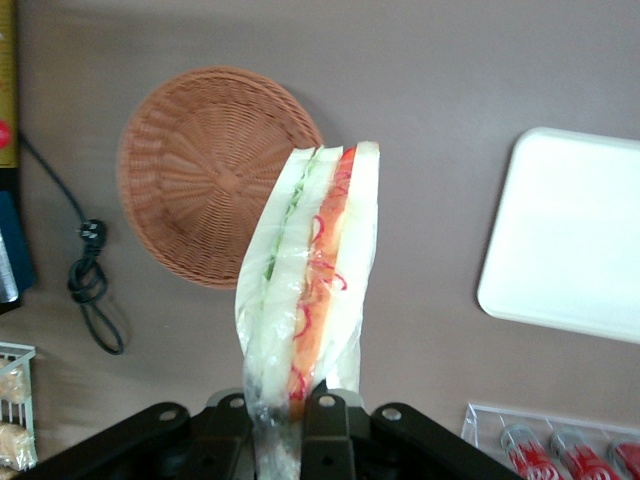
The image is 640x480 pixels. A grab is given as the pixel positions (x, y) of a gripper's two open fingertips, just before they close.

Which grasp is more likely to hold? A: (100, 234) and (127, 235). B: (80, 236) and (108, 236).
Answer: B

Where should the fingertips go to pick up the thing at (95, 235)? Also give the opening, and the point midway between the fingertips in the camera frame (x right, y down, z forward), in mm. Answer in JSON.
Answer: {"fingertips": [[88, 253], [97, 216]], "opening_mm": 63, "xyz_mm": [-353, -16, 593]}

